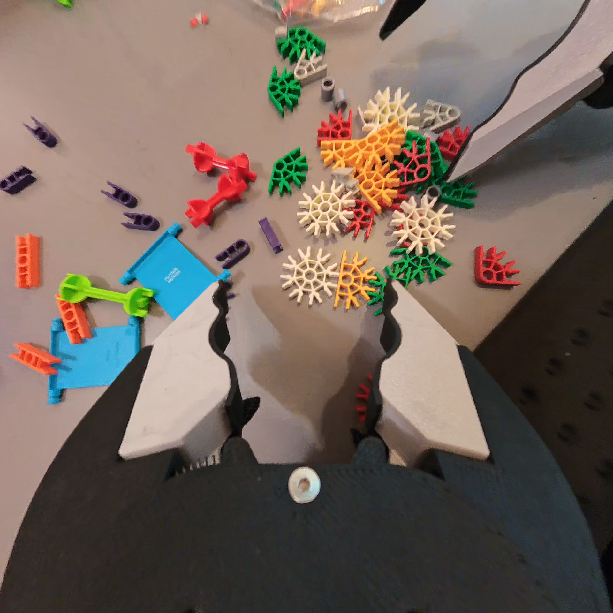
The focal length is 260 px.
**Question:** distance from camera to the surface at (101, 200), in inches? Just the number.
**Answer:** 7.4

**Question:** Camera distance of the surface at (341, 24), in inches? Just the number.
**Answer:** 7.6

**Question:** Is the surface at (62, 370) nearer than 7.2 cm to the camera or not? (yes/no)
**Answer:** no

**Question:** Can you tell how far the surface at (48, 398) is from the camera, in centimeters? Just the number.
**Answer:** 17.0

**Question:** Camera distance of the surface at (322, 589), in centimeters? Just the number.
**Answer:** 3.8

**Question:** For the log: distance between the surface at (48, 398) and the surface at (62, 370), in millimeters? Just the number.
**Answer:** 21

